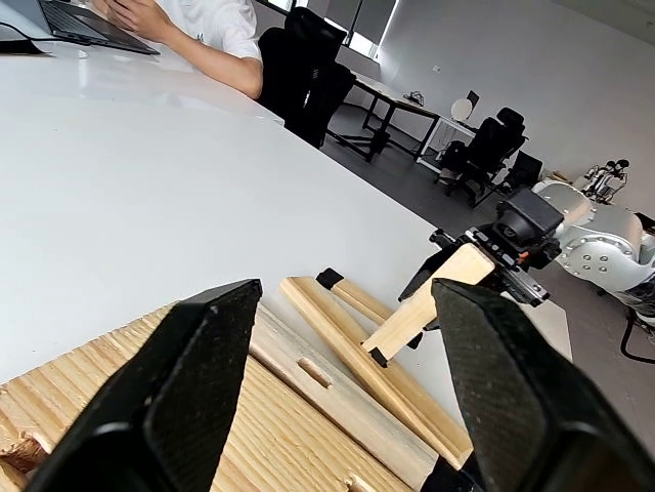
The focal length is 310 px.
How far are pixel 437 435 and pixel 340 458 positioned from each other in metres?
0.091

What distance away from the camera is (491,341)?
2.55 inches

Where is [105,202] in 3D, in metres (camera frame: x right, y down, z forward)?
(-0.237, -0.065, 0.320)

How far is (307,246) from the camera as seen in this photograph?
0.405 meters

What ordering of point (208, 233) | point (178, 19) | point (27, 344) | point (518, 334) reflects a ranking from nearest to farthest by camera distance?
point (518, 334) < point (27, 344) < point (208, 233) < point (178, 19)

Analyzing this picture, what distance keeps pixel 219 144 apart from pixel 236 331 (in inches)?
21.30

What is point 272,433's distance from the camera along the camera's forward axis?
18.8 centimetres

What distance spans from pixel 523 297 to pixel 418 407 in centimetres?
12.1

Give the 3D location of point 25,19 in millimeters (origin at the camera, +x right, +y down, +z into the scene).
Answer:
(-611, -481, 579)

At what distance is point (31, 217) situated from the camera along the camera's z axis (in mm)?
268

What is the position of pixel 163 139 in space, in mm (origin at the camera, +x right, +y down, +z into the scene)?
(-262, -190, 470)

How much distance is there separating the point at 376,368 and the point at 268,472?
4.80 inches

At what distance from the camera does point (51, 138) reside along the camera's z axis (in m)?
0.364

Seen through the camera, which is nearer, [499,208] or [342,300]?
[499,208]

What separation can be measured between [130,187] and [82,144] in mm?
100

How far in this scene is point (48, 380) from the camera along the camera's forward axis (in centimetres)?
16.1

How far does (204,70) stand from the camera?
0.795m

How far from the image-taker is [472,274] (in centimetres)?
22.1

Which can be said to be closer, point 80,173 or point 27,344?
point 27,344

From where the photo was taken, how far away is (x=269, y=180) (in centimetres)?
50.4

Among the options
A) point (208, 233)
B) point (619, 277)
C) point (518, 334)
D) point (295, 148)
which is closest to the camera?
point (518, 334)

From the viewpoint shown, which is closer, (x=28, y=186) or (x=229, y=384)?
(x=229, y=384)

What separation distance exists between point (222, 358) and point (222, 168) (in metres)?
0.460
